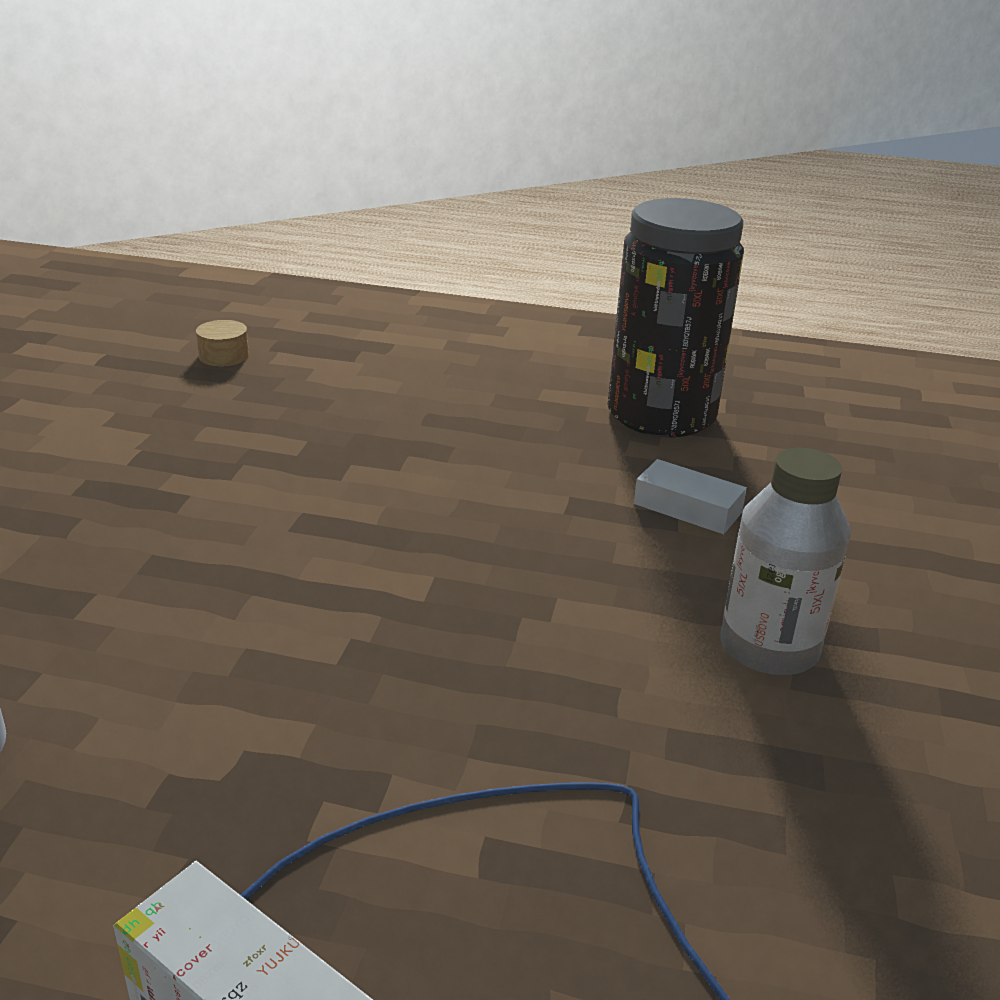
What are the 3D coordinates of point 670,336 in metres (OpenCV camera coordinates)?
(0.109, -0.105, 0.702)

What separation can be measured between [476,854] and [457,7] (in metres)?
3.62

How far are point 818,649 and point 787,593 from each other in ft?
0.15

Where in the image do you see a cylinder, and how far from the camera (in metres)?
[222, 342], 0.804 metres

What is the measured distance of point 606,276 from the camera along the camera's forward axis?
129.96 inches

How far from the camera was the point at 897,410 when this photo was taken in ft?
2.61

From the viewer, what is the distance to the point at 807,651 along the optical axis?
0.54m

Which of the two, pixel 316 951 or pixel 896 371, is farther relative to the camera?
pixel 896 371

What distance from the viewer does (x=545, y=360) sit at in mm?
846

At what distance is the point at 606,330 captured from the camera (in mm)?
900

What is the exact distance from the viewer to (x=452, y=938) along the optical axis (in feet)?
1.33

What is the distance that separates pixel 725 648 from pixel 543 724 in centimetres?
11.1

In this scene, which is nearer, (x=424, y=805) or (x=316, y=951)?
(x=316, y=951)

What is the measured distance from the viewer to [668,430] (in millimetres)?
737

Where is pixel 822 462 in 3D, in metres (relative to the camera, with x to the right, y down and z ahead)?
(0.149, -0.017, 0.508)

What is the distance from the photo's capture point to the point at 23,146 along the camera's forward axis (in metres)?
3.14

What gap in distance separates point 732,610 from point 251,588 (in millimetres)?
251

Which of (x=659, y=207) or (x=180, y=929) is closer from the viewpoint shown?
(x=180, y=929)
